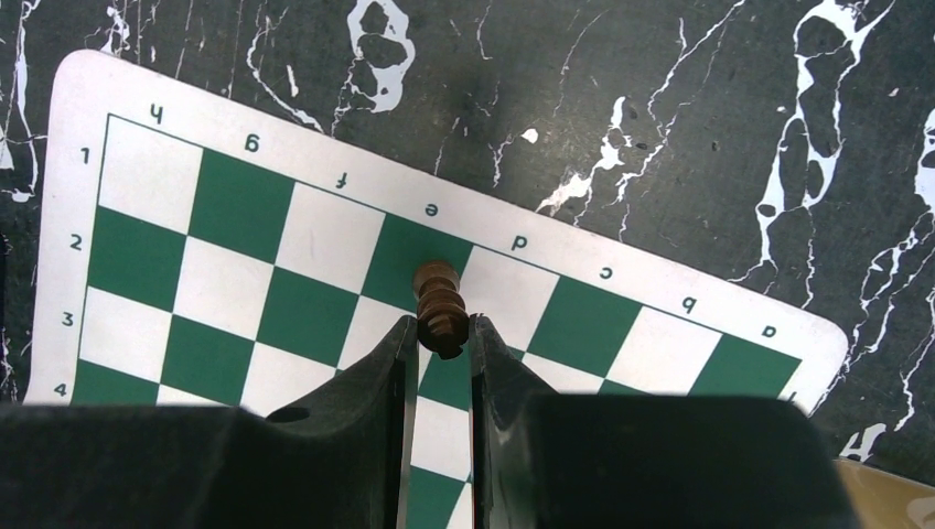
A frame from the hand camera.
side-to-side offset of the board located at <238, 237> from fingertips
Options: 3.3 inches left | 3.3 inches right
3.3 inches left
how far do I still have to push forward to be even with the board located at <238, 237>
Options: 2.1 inches | 3.9 inches | 1.1 inches
2.1 inches
